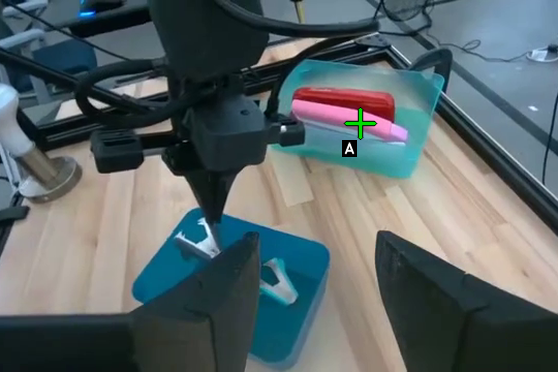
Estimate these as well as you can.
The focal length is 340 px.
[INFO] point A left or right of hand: Right
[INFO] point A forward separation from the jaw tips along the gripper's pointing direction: 38.4cm
